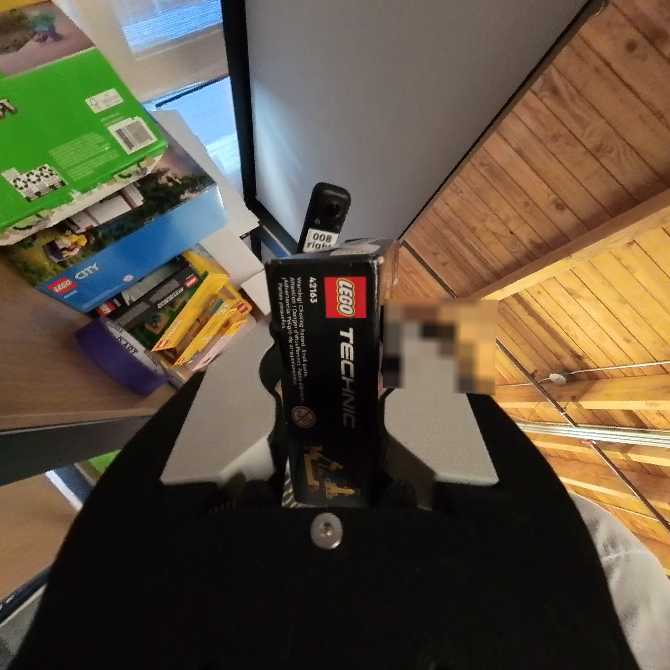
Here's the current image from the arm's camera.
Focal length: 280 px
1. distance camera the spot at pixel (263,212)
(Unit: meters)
1.179 meters.
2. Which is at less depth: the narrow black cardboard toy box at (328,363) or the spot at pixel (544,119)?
The narrow black cardboard toy box at (328,363).
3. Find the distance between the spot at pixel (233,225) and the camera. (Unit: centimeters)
68.7 centimeters.
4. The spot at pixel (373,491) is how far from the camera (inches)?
4.8 inches.
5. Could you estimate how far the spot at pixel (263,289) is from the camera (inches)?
26.5 inches.
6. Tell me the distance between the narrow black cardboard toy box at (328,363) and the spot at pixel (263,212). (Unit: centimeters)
122.8 centimeters.
